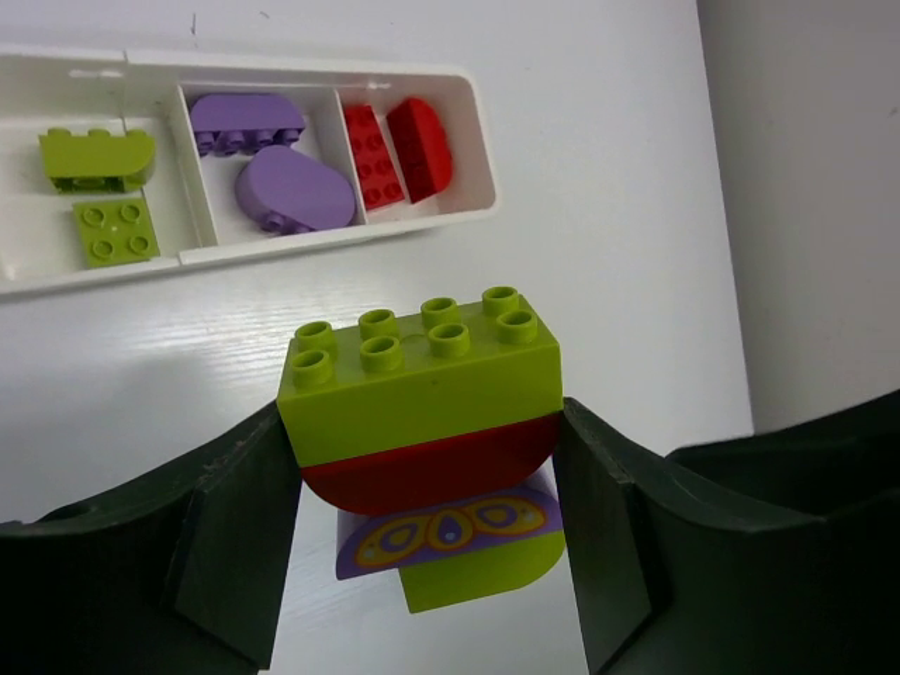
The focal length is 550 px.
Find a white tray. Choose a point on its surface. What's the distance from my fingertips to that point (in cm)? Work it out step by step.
Where the fingertips would meet: at (430, 406), depth ≈ 14.9 cm
White tray: at (79, 92), depth ≈ 25.9 cm
Forward = object depth − fingertip depth = 25.9 − 14.9 = 11.0 cm
Right of the fingertips ≈ -17.1 cm
Down from the fingertips ≈ -13.5 cm
Straight-line distance = √(forward² + right² + down²) = √(11.0² + (-17.1)² + (-13.5)²) = 24.4 cm
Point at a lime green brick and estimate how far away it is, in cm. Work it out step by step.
Position in the image: (388, 383)
Opposite edges: (277, 402), (558, 343)
Size in the image = √((558 − 277)² + (402 − 343)²) = 287 px
Physical size ≈ 6.3 cm
Depth = focal length × physical size / size in the image = 550 × 6.3 / 287 = 12.1 cm
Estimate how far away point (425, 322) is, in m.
0.138
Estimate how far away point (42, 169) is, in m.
0.270
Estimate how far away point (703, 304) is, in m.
0.597
